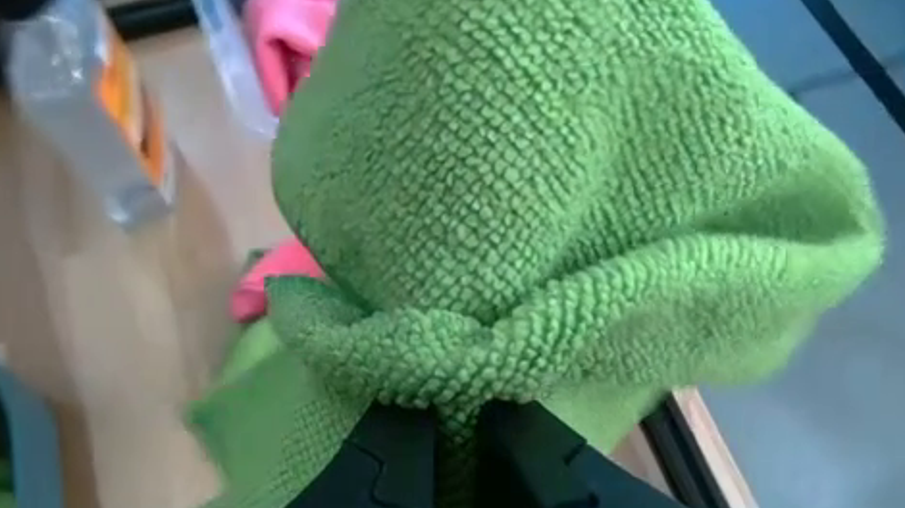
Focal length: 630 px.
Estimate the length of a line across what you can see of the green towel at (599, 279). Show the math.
Physical span ≈ 9.2 cm
Endpoints: (274, 177), (797, 341)
Span in the image = √((797 − 274)² + (341 − 177)²) = 548 px
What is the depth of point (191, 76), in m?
0.477
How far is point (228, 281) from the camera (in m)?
0.415
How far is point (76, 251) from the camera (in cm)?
42.0
